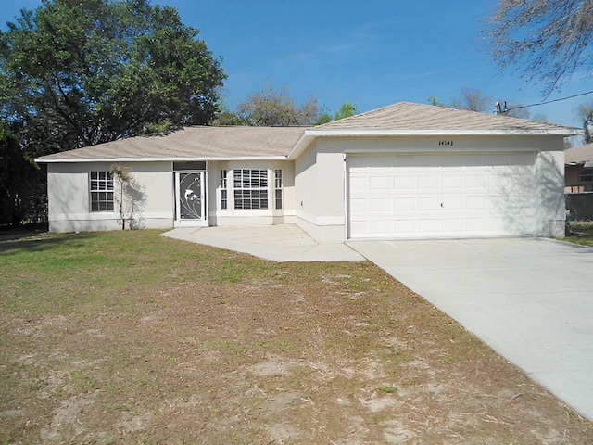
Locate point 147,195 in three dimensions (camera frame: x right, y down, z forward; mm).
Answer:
(-5964, -1096, 17531)

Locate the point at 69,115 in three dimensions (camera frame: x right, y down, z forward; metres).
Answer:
(-12.48, -5.87, 23.98)

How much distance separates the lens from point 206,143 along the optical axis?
18.9m

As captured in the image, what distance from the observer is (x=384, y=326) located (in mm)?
5047

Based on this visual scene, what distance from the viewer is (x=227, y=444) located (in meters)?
2.79

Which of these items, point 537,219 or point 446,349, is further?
point 537,219

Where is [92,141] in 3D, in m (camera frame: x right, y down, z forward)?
(-11.73, -4.66, 25.11)

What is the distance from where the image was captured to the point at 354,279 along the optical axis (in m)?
7.54

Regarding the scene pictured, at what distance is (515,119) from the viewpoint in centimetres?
1351

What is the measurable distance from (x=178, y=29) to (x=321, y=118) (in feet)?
64.8

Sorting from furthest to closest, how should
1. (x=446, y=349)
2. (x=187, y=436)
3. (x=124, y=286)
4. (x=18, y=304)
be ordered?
1. (x=124, y=286)
2. (x=18, y=304)
3. (x=446, y=349)
4. (x=187, y=436)

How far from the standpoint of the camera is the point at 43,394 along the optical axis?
3502 mm

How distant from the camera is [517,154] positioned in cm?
1245

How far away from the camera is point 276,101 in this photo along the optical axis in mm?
39438

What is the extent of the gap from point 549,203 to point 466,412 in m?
11.3

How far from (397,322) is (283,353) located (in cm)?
160

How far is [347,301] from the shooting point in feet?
20.1

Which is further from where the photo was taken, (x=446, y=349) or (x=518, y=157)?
(x=518, y=157)

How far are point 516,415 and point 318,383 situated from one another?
148cm

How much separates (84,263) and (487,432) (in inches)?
345

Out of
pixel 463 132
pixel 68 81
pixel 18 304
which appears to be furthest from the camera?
pixel 68 81

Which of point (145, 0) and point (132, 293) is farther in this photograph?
point (145, 0)

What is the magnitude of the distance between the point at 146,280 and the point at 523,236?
33.8 ft
